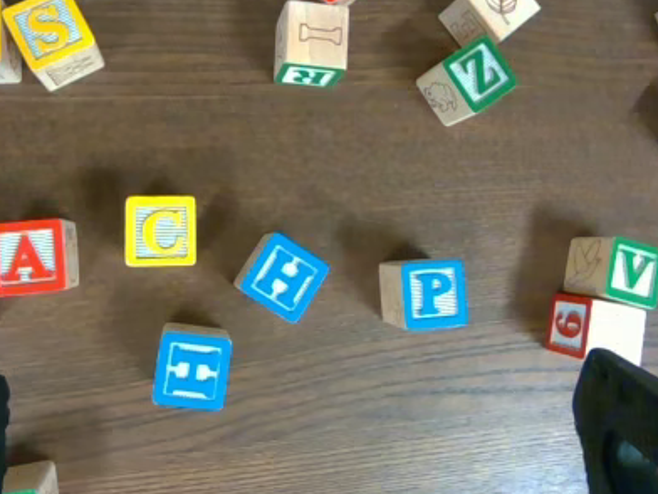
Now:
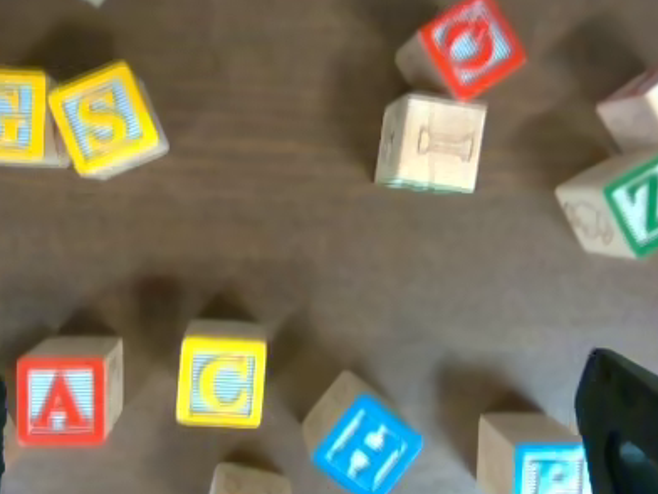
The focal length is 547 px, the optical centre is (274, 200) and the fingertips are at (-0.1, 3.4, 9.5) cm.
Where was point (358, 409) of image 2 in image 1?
[274, 244]
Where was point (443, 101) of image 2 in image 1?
[316, 3]
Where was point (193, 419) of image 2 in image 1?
[139, 262]
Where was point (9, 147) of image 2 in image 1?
out of view
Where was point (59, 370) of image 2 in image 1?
[24, 232]
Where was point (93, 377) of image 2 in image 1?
[53, 236]
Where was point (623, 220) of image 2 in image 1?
[460, 86]
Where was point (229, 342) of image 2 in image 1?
[164, 197]
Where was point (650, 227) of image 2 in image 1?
[481, 90]
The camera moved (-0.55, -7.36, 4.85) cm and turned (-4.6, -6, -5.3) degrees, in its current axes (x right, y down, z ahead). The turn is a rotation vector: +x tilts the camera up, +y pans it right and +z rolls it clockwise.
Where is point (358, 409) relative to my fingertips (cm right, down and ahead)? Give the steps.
In image 1: (274, 244)
Lens distortion: small
Corrected for the turn = (274, 244) rotated by (4.6, 6, 5.3) degrees = (329, 203)
Disparity in y = 203 - 409 = -206 px
Pixels from centre = 203 - 200 = 3 px
Depth = (focal length × move down - pixels from centre × move ahead) / disparity = (547 × (-7.36) - 3 × 4.85) / (-206) = (-4025.92 - 14.55) / (-206) = -4040.47 / (-206) = 19.6 cm
Right of the camera = (x - centre x) × depth / focal length = (358 - 274) × 19.6 / 547 = 3.0 cm
Down from the camera = (y - centre y) × depth / focal length = (409 - 200) × 19.6 / 547 = 7.5 cm
From the fingertips = (right, down, depth) - fingertips = (3.0, 7.5, 19.6) - (-0.1, 3.4, 9.5) = (3.1, 4.1, 10.1) cm
Is that point where the fingertips would close? no
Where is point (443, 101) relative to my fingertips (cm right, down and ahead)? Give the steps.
In image 1: (316, 3)
Lens distortion: small
Corrected for the turn = (316, 3) rotated by (4.6, 6, 5.3) degrees = (398, -44)
Disparity in y = -44 - 101 = -145 px
Pixels from centre = -44 - 200 = -244 px
Depth = (focal length × move down - pixels from centre × move ahead) / disparity = (547 × (-7.36) - (-244) × 4.85) / (-145) = (-4025.92 - (-1183.4)) / (-145) = -2842.52 / (-145) = 19.6 cm
Right of the camera = (x - centre x) × depth / focal length = (443 - 274) × 19.6 / 547 = 6.1 cm
Down from the camera = (y - centre y) × depth / focal length = (101 - 200) × 19.6 / 547 = -3.5 cm
From the fingertips = (right, down, depth) - fingertips = (6.1, -3.5, 19.6) - (-0.1, 3.4, 9.5) = (6.2, -6.9, 10.1) cm
Is that point where the fingertips would close? no
